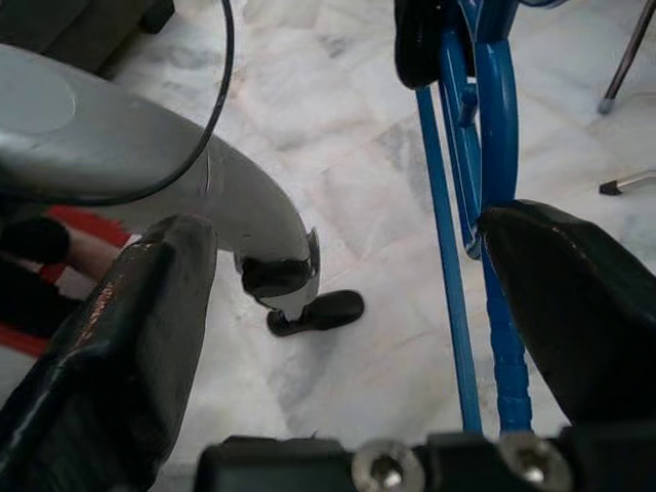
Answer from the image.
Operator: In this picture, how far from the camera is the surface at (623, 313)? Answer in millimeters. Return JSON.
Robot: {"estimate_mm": 61}
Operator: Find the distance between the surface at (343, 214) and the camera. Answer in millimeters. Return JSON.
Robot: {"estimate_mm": 905}
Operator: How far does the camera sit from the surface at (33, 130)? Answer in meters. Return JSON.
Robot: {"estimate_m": 0.214}
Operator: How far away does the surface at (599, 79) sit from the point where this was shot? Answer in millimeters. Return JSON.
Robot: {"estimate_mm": 963}
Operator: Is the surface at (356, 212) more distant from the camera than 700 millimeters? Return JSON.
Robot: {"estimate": true}
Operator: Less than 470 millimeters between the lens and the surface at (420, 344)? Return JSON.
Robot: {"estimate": false}
